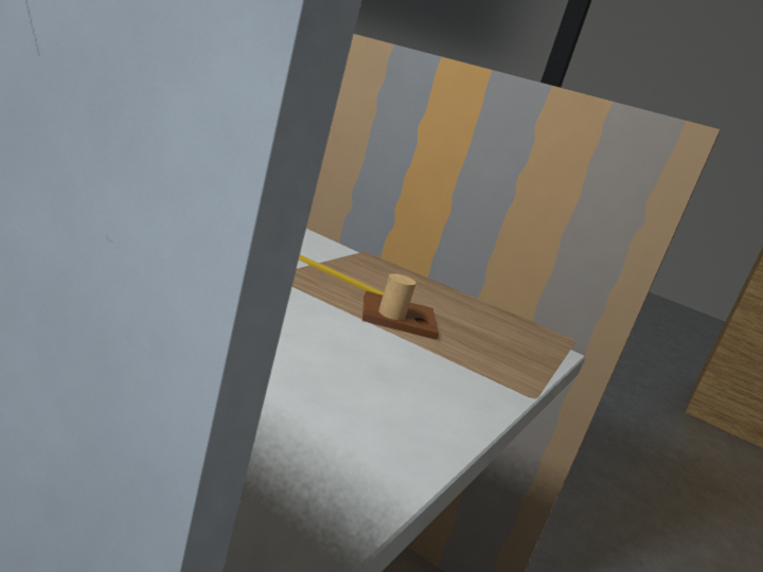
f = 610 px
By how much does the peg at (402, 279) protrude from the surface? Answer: around 1.8 in
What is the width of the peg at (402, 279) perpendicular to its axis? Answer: around 1.3 in
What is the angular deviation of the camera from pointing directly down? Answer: around 72 degrees
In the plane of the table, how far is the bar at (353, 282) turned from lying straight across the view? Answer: around 29 degrees
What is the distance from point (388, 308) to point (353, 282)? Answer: around 4.7 in
